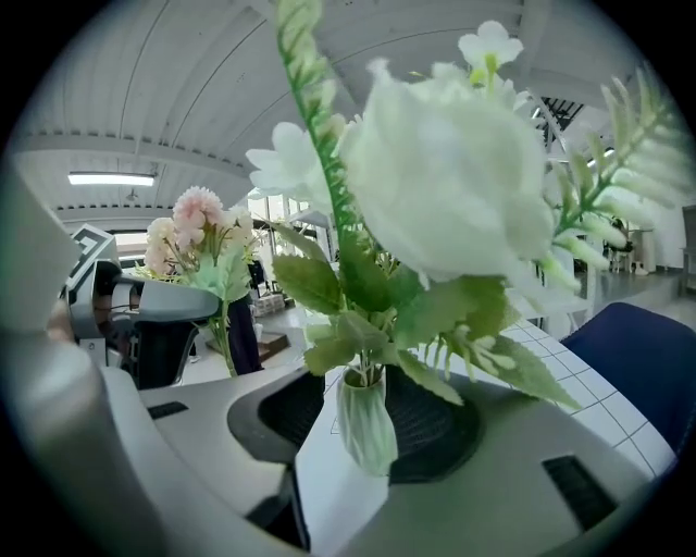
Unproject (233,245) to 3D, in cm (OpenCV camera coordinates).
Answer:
(-14.8, -4.4, 17.9)

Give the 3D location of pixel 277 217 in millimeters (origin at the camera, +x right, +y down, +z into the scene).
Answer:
(-2520, -2185, 5213)

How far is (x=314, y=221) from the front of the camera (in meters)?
1.32

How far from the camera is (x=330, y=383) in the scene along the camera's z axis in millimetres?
288

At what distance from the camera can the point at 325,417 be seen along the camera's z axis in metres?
0.21

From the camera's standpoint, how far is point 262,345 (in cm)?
227.7

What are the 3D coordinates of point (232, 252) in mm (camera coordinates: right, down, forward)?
(-145, -33, 174)

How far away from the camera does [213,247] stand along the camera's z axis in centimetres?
16.8

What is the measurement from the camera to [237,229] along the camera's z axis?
0.622 ft

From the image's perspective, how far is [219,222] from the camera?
17.3 cm

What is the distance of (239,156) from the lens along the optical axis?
178.7 cm

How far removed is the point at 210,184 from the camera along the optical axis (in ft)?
6.82
